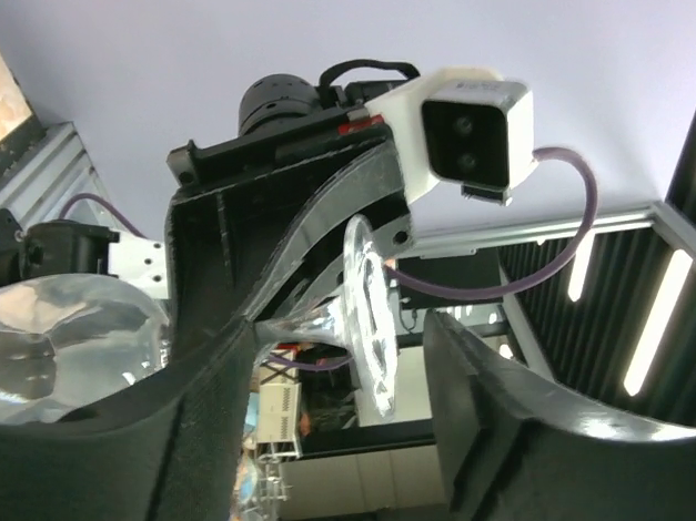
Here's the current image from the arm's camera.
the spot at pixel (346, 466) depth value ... 14ft.
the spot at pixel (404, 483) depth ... 14ft.
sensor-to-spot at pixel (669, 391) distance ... 9ft.
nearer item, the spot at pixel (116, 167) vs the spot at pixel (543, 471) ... The spot at pixel (543, 471).
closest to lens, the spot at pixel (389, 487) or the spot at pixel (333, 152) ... The spot at pixel (333, 152).
